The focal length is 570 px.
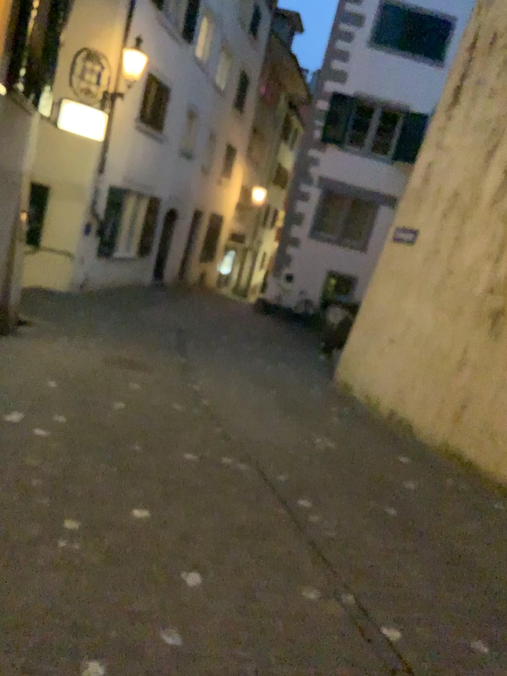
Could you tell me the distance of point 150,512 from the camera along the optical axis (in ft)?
10.5

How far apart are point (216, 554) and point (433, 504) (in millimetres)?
2281

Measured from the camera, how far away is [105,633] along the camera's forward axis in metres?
2.08

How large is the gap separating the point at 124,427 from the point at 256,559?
6.77ft

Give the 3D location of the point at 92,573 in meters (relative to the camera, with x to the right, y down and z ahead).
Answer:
(-0.68, 1.04, 2.44)

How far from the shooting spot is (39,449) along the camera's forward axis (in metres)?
3.69

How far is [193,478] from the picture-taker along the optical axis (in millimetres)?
3951

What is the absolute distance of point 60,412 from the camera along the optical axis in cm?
460

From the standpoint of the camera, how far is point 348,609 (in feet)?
8.81

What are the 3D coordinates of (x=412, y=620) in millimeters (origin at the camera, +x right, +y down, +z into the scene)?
(761, 1385, 2725)

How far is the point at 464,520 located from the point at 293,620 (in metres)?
2.30

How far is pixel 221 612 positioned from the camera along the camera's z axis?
240 cm

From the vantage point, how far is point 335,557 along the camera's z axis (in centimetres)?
322

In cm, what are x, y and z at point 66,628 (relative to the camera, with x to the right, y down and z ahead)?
(-67, 107, 205)

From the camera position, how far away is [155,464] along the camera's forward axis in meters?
4.02
